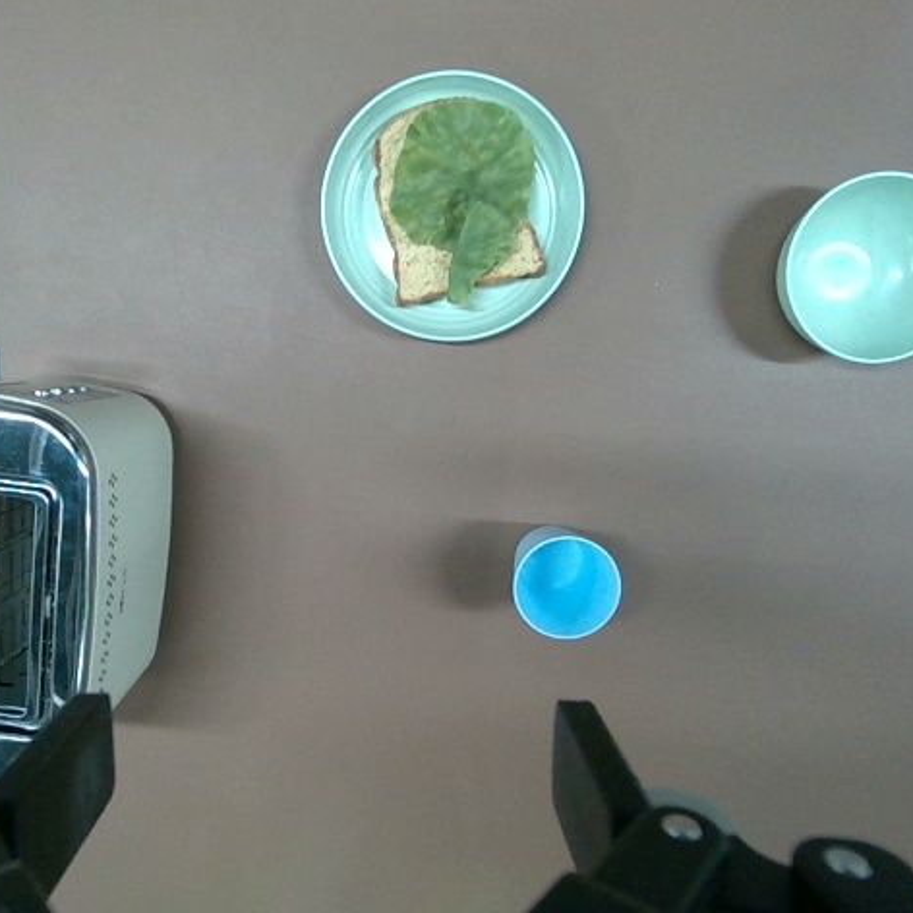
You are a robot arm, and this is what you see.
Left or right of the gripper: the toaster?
Left.
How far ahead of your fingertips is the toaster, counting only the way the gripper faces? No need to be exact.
283 mm.
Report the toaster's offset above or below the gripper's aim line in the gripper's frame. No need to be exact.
26 mm up.
